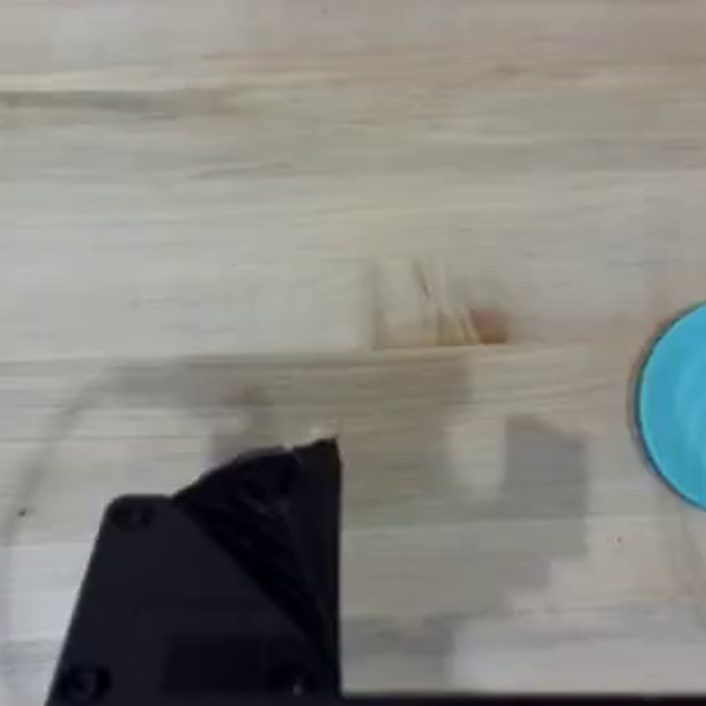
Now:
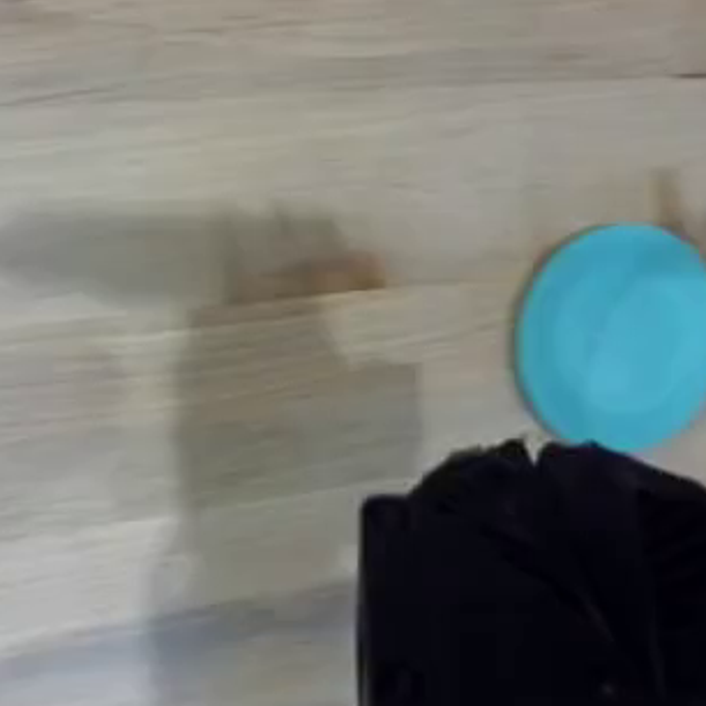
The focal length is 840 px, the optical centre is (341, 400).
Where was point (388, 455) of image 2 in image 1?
[509, 496]
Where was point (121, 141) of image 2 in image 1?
[291, 209]
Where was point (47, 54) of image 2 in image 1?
[239, 138]
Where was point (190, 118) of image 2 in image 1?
[350, 192]
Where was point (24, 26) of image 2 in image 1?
[223, 117]
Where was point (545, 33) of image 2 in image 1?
[668, 128]
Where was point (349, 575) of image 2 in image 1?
[466, 609]
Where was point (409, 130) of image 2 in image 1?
[540, 207]
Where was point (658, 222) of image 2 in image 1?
out of view
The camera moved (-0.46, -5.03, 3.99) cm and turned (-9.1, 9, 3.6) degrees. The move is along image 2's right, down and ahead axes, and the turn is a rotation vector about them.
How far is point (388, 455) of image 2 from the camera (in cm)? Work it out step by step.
Same point in image 1: (509, 496)
Lens distortion: small
Corrected for the turn = (509, 496) rotated by (9.1, -9, -3.6) degrees = (376, 355)
Shift in y = 355 − 455 = -100 px
Pixels from centre = 355 − 400 = -45 px
Depth = (focal length × move down − pixels from centre × move ahead) ÷ shift = (840 × (-5.03) − (-45) × 3.99) ÷ (-100) = (-4225.2 − (-179.55)) ÷ (-100) = -4045.65 ÷ (-100) = 40.5 cm
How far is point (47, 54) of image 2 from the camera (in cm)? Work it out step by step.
Same point in image 1: (239, 138)
Lens distortion: small
Corrected for the turn = (239, 138) rotated by (9.1, -9, -3.6) degrees = (67, -18)
Shift in y = -18 − 54 = -72 px
Pixels from centre = -18 − 400 = -418 px
Depth = (focal length × move down − pixels from centre × move ahead) ÷ shift = (840 × (-5.03) − (-418) × 3.99) ÷ (-72) = (-4225.2 − (-1667.82)) ÷ (-72) = -2557.38 ÷ (-72) = 35.5 cm
